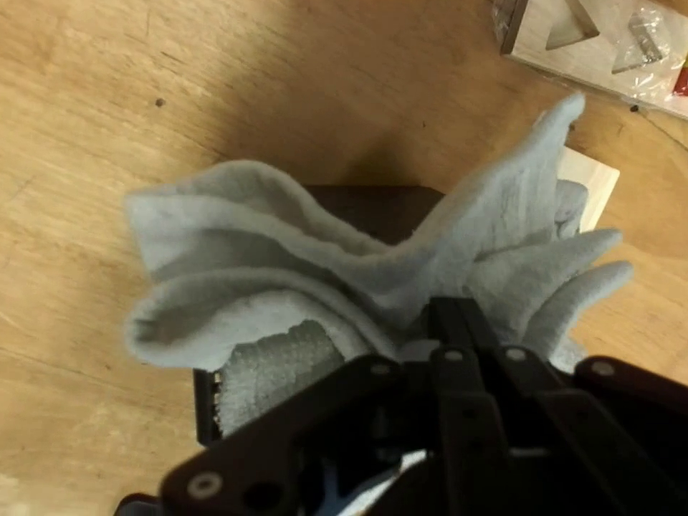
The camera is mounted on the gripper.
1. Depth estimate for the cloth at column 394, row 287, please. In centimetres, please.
17.2cm
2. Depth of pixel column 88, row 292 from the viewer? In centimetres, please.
30.3cm
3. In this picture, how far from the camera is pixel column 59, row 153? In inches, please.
11.0in
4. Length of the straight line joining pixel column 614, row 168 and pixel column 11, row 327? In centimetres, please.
37.7cm
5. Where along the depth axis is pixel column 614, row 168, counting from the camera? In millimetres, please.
338mm
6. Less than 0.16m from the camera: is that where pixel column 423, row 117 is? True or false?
False
